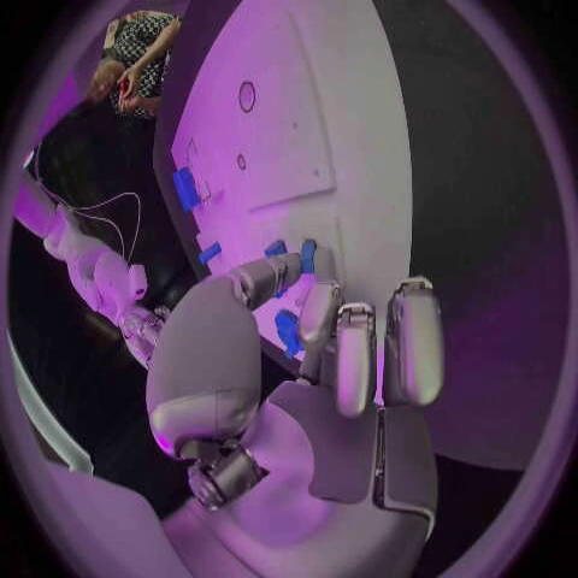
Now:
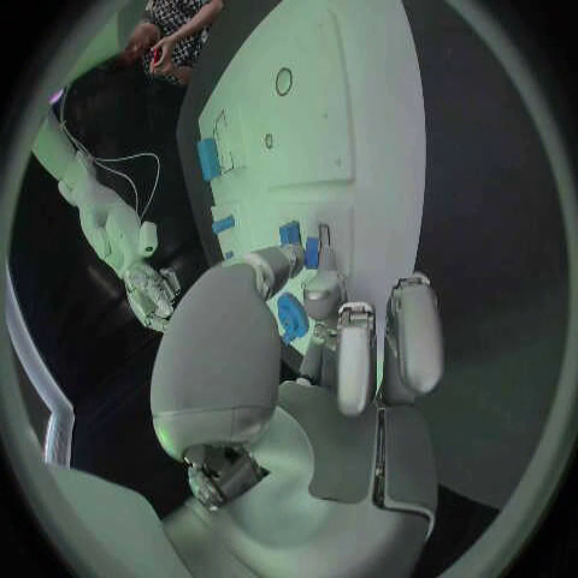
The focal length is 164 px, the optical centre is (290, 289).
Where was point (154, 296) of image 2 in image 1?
[152, 338]
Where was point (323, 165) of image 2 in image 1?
[300, 178]
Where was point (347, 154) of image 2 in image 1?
[324, 162]
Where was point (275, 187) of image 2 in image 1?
[254, 208]
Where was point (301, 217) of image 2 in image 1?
[285, 235]
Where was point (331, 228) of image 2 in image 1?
[318, 241]
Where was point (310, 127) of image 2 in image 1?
[281, 139]
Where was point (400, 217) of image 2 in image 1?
[389, 218]
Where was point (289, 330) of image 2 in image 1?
[290, 345]
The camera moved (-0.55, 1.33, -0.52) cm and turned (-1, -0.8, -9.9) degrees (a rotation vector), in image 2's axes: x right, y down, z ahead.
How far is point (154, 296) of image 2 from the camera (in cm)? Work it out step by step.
Match in image 1: (152, 338)
Lens distortion: too large to triangulate
Depth ≈ 23.0 cm
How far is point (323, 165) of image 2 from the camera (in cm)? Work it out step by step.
Match in image 1: (300, 178)
Lens distortion: too large to triangulate
Depth ≈ 11.3 cm
